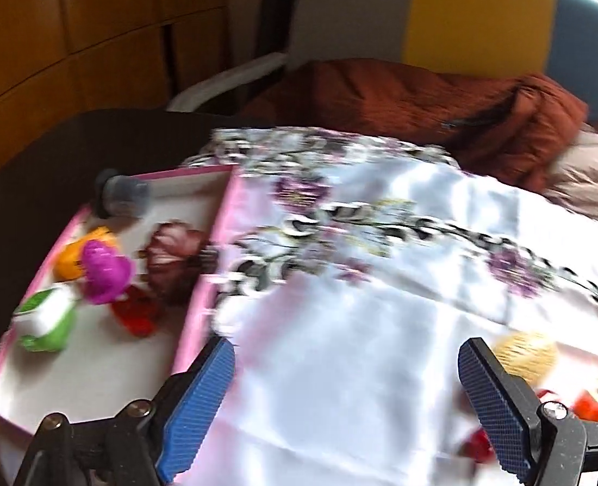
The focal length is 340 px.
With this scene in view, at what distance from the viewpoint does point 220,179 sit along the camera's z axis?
1.156 feet

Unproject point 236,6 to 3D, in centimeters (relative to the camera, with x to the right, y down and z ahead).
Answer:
(-32.2, -105.4, 121.0)

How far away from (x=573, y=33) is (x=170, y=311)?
0.993 metres

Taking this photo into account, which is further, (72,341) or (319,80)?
(319,80)

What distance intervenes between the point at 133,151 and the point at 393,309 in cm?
46.6

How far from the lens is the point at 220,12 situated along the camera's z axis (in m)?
1.200

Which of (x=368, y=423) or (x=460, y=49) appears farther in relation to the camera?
(x=460, y=49)

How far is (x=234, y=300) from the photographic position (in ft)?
0.854

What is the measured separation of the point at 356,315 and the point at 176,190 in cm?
24.8

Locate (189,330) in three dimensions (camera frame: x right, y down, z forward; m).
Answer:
(-0.071, 0.055, 0.200)

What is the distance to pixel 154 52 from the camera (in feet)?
3.347

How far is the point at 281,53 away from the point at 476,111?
68.8 cm

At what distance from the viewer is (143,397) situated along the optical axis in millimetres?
196

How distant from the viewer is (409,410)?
185 mm

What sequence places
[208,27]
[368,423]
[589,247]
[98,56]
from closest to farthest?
[368,423] < [589,247] < [98,56] < [208,27]

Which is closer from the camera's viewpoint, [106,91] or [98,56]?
[98,56]

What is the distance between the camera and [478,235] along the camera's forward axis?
0.293 metres

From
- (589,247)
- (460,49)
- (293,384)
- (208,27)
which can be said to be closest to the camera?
(293,384)

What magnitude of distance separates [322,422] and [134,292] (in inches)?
6.81

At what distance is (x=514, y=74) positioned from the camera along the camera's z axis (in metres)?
0.629

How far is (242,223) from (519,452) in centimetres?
29.4

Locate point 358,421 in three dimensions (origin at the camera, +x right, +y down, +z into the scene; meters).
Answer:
(0.034, 0.110, 0.184)

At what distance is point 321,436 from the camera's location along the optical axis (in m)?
0.177
